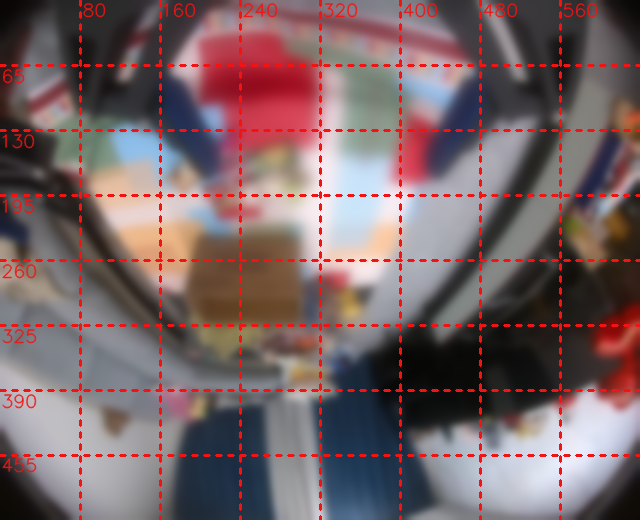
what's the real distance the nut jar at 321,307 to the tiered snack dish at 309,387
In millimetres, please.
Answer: 307
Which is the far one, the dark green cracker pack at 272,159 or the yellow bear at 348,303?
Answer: yellow bear
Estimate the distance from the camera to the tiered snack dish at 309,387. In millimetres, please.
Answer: 695
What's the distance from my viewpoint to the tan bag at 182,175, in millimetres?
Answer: 342
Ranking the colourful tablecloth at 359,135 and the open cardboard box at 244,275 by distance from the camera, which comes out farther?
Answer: open cardboard box
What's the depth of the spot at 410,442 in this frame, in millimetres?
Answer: 2028
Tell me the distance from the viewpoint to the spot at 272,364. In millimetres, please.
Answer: 1952
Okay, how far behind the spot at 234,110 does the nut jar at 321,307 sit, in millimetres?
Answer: 302
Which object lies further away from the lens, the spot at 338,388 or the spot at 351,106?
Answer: spot at 338,388
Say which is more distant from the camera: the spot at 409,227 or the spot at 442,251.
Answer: spot at 442,251
